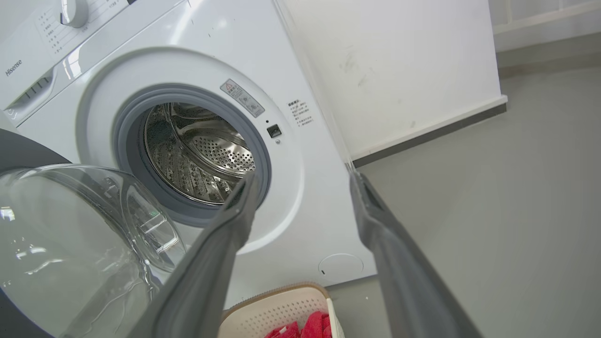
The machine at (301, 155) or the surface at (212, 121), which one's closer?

The machine at (301, 155).

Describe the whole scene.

A white front-loading washing machine stands with its round door open, showing an empty-looking metal drum. Below it is a light-coloured basket with some red fabric inside, on a plain grey floor beside a white wall or panel. Two dark gripper fingers reach into the view from the bottom.

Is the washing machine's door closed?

No, the door is open.

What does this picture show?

It shows a gripper in front of an open white washing machine, with a basket holding red cloth on the floor below.

